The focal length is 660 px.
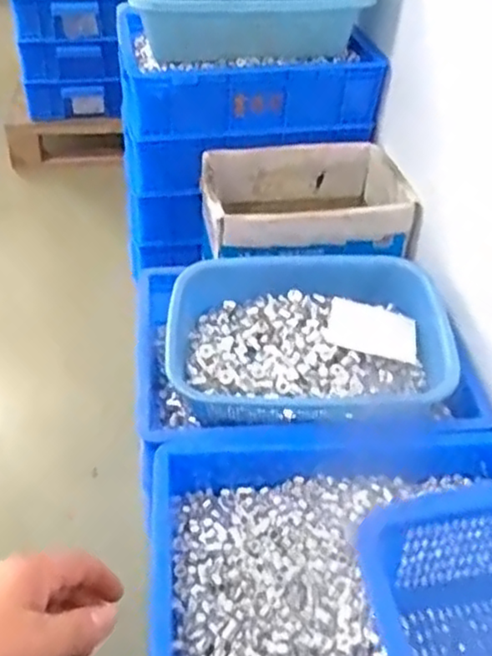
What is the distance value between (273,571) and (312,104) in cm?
71.5

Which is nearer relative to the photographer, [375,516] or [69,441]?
[375,516]

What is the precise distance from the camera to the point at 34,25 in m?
1.498

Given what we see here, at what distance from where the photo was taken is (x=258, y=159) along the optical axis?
3.490 ft

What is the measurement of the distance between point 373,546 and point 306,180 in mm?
751

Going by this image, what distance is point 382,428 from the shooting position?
2.583 ft

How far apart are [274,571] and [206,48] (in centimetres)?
74.2

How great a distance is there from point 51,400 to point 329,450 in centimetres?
85.6

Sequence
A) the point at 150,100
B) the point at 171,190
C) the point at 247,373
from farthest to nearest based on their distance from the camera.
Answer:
the point at 171,190, the point at 150,100, the point at 247,373

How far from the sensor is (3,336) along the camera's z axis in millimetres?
1456

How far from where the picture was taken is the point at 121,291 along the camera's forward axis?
1.489 meters

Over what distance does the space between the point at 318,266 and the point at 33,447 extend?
0.847 metres

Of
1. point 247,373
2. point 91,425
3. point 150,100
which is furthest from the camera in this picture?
point 91,425

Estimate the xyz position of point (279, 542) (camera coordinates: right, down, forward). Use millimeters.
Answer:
(33, 215, 690)

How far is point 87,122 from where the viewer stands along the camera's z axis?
5.489ft

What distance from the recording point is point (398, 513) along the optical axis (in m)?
0.483

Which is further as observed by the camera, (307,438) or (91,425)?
(91,425)

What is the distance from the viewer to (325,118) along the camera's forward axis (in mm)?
1073

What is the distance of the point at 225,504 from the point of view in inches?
29.54

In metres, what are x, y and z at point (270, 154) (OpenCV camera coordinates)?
(0.040, -0.287, 1.079)

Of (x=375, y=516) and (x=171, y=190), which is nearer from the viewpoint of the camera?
(x=375, y=516)

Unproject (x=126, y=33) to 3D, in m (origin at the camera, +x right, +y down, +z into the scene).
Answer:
(-0.216, -0.533, 1.151)

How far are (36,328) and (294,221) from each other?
764mm
